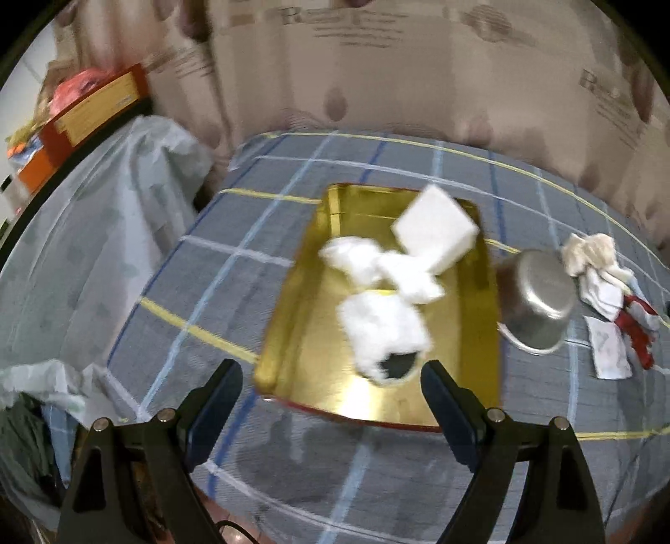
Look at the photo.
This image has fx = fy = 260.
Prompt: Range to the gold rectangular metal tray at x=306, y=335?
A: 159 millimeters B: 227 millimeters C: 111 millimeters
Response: B

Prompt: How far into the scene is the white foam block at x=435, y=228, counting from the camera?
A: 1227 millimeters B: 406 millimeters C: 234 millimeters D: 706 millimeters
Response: C

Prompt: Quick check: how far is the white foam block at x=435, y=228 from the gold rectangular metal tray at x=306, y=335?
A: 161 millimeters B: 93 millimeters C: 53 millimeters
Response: A

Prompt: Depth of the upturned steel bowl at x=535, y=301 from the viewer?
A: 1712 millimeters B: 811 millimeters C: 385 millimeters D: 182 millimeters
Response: D

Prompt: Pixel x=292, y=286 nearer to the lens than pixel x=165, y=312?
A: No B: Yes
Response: B

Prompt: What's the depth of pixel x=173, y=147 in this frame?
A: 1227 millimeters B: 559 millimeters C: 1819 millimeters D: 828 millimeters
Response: B

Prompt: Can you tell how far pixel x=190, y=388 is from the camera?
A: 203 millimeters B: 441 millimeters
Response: A

